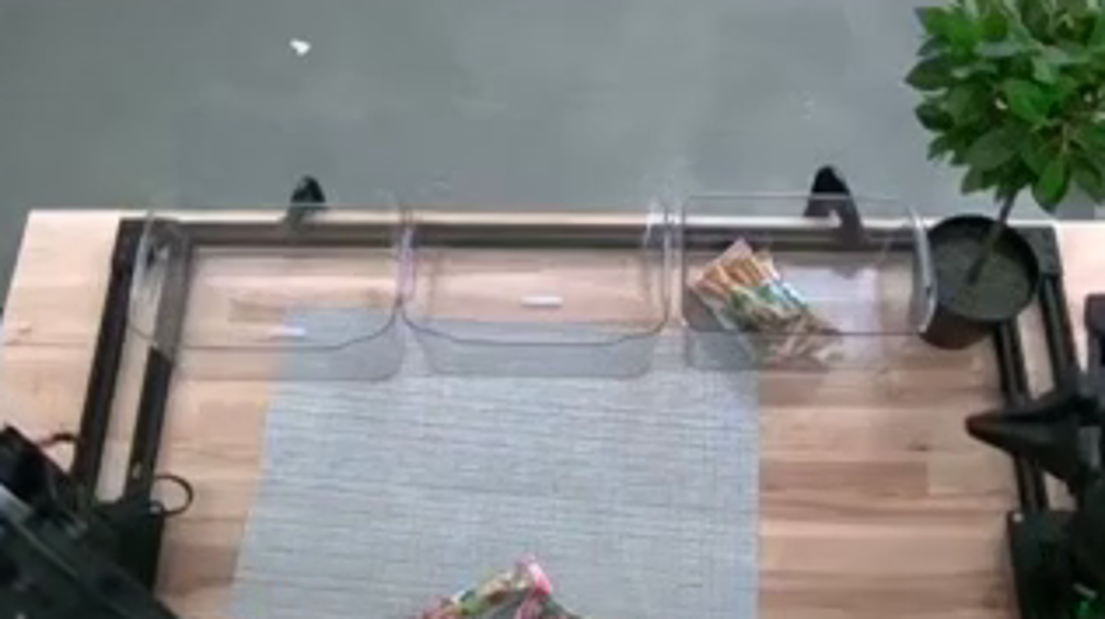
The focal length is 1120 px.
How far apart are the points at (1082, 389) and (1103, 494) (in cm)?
8.5
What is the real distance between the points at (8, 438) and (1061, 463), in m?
0.672
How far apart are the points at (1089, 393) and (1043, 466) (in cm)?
5.7
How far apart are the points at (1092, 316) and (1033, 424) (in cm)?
8.5
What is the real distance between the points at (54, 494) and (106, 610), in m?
0.076
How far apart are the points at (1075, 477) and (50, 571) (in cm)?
62.6
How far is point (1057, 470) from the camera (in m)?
0.739
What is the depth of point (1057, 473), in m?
0.742
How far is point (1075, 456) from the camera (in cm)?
70.8
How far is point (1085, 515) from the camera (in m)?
0.668
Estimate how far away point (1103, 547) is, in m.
0.669
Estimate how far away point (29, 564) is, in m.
0.622
